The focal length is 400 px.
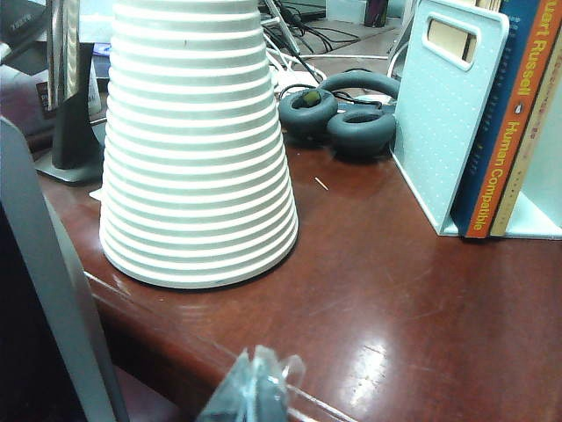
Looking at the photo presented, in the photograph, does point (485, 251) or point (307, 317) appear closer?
point (307, 317)

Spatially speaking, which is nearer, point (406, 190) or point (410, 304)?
point (410, 304)

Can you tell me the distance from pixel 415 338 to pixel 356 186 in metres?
0.212

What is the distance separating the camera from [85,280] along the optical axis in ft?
0.717

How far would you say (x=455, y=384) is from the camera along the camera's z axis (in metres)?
0.241

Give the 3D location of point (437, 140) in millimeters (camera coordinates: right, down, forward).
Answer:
(144, -69, 386)

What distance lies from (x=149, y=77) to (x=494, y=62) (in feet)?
0.791

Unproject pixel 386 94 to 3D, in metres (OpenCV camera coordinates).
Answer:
(0.152, -0.182, 0.619)

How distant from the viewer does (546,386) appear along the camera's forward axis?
242 mm

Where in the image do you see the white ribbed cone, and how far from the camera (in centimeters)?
(198, 141), 26.4 centimeters

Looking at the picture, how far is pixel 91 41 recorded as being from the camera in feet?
0.942

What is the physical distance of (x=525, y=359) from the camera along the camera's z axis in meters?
0.260

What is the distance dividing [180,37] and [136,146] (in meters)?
0.076

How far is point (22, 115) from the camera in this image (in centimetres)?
49.1

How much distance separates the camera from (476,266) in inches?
13.28

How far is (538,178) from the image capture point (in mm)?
423

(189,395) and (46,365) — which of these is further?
(189,395)

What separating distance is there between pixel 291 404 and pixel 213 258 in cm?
11.3
